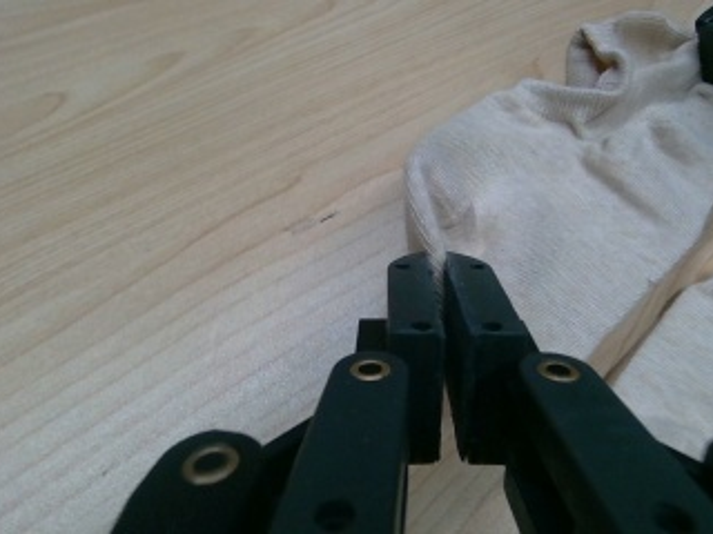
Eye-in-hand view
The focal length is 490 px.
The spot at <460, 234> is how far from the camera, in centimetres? The spot at <460, 234> sits about 13.5 centimetres away.
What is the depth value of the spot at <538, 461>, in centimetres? I'd estimate 6.7 centimetres.
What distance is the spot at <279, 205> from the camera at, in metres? Approximately 0.171 metres.
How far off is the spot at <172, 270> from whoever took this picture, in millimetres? I'd estimate 156 millimetres.
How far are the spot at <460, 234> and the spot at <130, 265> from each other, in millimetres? Straight line: 102 millimetres.
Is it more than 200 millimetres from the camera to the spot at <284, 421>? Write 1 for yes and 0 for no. 0
